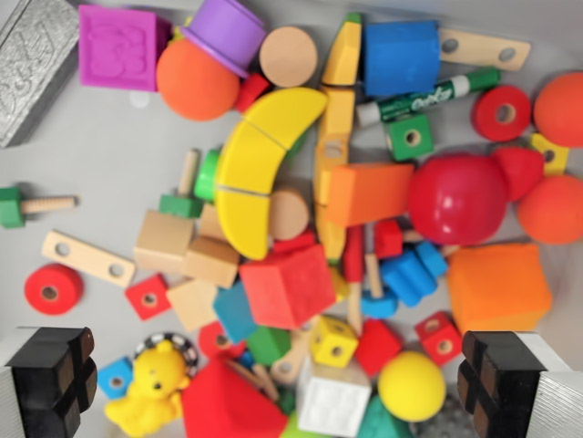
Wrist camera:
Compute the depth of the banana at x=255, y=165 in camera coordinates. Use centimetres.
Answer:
around 35.0 centimetres
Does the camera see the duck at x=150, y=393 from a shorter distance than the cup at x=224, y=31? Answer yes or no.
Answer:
no
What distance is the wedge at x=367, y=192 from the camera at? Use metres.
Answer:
around 0.368 metres
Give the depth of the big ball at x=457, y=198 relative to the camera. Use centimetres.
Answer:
around 36.3 centimetres
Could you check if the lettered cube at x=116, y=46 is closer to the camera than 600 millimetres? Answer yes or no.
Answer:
yes
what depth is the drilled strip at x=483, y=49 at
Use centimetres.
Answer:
around 38.7 centimetres
